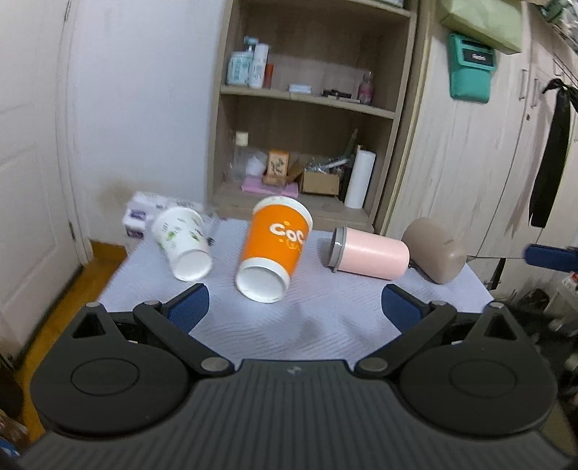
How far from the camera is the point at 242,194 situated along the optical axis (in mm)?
801

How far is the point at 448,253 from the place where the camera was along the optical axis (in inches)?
14.25

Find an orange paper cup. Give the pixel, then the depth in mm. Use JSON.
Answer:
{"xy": [274, 246], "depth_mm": 307}

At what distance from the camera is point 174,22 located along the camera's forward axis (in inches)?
29.93

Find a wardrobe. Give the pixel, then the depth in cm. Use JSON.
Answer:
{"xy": [470, 144], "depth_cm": 60.1}

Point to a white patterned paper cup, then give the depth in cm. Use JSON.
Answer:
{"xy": [182, 242], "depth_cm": 30.0}

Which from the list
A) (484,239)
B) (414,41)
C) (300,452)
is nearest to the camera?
(300,452)

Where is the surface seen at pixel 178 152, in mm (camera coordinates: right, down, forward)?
(-471, -296, 1014)

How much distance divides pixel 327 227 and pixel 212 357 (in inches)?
27.65

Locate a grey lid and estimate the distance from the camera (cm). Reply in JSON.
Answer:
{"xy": [338, 248], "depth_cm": 36.2}

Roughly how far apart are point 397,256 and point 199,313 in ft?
1.017

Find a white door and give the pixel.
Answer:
(29,180)

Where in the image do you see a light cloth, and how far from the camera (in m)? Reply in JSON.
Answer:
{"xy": [289, 325], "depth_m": 0.285}

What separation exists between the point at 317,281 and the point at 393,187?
435 mm

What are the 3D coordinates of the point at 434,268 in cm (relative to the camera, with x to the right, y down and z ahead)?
(22.3, 7.0, 37.9)

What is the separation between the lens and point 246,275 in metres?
0.296

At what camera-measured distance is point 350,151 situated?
920 millimetres

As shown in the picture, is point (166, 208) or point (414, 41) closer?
point (414, 41)

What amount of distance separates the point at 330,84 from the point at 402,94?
317mm

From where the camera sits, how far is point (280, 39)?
2.507ft

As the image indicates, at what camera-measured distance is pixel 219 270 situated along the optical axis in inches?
13.64

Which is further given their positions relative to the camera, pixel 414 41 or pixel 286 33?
pixel 286 33

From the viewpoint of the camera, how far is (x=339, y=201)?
33.71 inches
